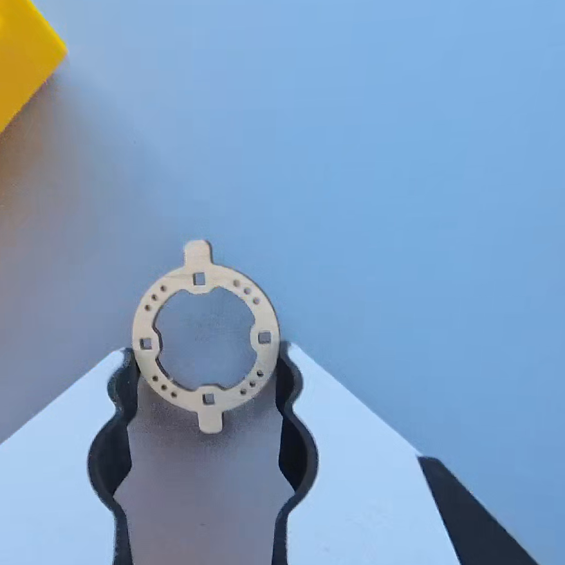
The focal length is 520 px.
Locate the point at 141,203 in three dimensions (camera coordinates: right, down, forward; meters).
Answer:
(-0.044, -0.023, 0.163)

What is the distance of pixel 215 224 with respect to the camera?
0.16 m

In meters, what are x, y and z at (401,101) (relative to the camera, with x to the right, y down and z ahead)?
(0.030, -0.045, 0.159)

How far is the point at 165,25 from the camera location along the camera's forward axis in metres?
0.17

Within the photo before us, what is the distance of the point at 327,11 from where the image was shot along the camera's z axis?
6.38 inches

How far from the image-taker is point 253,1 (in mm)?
164

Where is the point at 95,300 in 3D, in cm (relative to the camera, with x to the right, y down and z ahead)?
(-6.0, 0.6, 16.2)

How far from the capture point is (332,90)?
0.527 feet

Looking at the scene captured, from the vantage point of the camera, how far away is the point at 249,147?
161 millimetres

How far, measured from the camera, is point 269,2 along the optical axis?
0.16 meters

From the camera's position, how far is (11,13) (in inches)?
4.59

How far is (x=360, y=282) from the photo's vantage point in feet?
0.51
